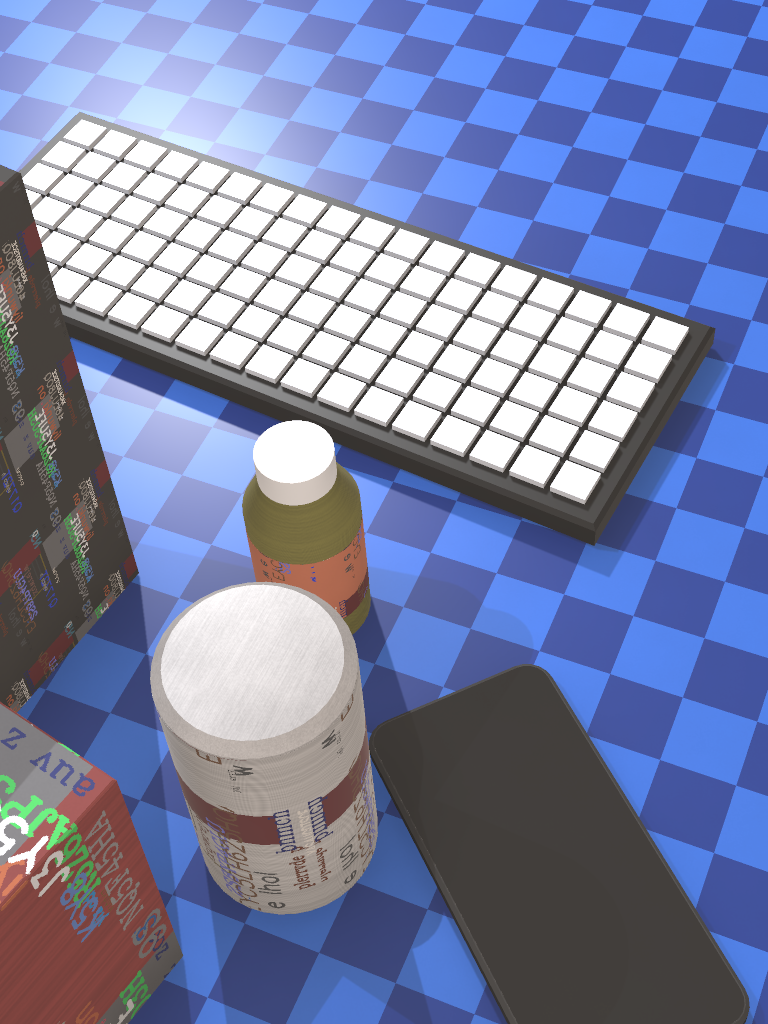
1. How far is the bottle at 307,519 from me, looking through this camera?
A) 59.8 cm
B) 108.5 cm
A)
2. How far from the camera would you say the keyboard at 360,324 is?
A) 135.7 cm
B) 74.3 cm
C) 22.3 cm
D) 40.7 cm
B)
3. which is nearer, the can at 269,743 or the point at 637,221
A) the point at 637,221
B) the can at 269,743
B)
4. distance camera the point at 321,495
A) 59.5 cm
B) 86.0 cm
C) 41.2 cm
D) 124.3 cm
A)
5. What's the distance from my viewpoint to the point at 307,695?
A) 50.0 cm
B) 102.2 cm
A)
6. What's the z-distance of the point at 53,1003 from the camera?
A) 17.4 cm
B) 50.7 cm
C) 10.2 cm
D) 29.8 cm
B)
